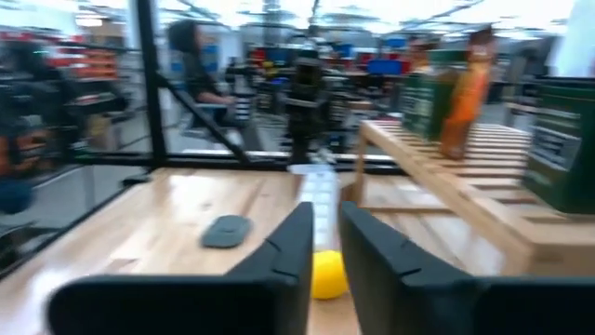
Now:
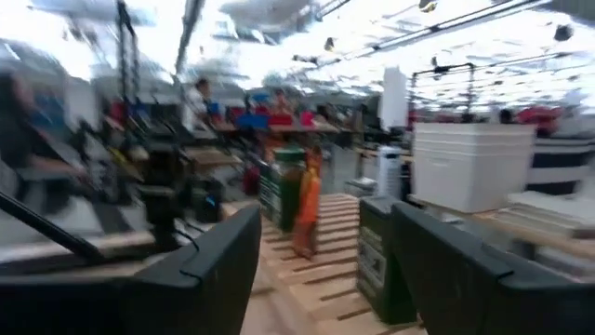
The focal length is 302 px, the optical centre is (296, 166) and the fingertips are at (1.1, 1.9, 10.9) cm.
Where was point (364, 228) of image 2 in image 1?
[547, 110]
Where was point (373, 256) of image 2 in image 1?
[554, 141]
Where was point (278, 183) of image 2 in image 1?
[429, 86]
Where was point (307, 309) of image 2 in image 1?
[459, 189]
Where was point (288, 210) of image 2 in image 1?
[437, 116]
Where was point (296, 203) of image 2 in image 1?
[446, 107]
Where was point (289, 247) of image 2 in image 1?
[435, 151]
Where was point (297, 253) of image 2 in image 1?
[444, 155]
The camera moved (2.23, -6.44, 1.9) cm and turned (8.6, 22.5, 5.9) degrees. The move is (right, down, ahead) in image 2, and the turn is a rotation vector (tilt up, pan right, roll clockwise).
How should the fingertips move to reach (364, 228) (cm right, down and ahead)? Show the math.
In image 1: (547, 110)
Lens distortion: small
Without the rotation = (547, 110) rotated by (-8.6, -22.5, -5.9) degrees = (384, 148)
Parallax in y = 148 - 228 = -80 px
Pixels from centre = 148 - 166 = -18 px
Depth = (focal length · move down - pixels from centre · move ahead) / parallax = (302 · (-6.44) - (-18) · 1.9) / (-80) = (-1944.88 - (-34.2)) / (-80) = -1910.68 / (-80) = 23.9 cm
Right of the camera = (x - centre x) · depth / focal length = (364 - 296) · 23.9 / 302 = 5.4 cm
Down from the camera = (y - centre y) · depth / focal length = (228 - 166) · 23.9 / 302 = 4.9 cm
Offset = (right, down, depth) - fingertips = (5.4, 4.9, 23.9) - (1.1, 1.9, 10.9) = (4.3, 3.0, 13.0) cm
Between the fingers? no
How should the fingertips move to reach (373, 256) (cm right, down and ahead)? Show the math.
In image 1: (554, 141)
Lens distortion: small
Without the rotation = (554, 141) rotated by (-8.6, -22.5, -5.9) degrees = (393, 172)
Parallax in y = 172 - 256 = -84 px
Pixels from centre = 172 - 166 = 6 px
Depth = (focal length · move down - pixels from centre · move ahead) / parallax = (302 · (-6.44) - 6 · 1.9) / (-84) = (-1944.88 - 11.4) / (-84) = -1956.28 / (-84) = 23.3 cm
Right of the camera = (x - centre x) · depth / focal length = (373 - 296) · 23.3 / 302 = 5.9 cm
Down from the camera = (y - centre y) · depth / focal length = (256 - 166) · 23.3 / 302 = 6.9 cm
Offset = (right, down, depth) - fingertips = (5.9, 6.9, 23.3) - (1.1, 1.9, 10.9) = (4.8, 5.0, 12.4) cm
Between the fingers? no
